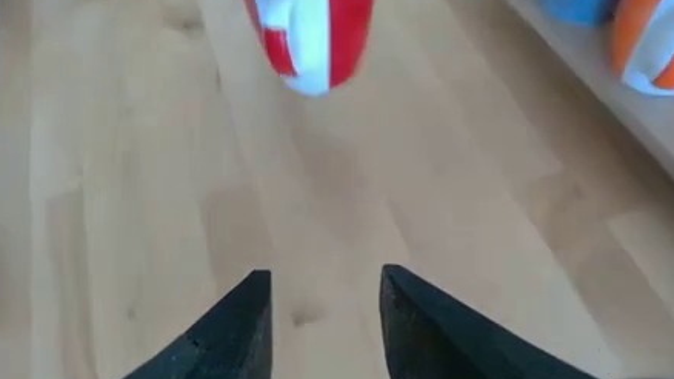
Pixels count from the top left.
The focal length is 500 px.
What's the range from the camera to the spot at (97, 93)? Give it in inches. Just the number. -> 18.5
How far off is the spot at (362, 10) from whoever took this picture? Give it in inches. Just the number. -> 11.6
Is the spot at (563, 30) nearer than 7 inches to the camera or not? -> no
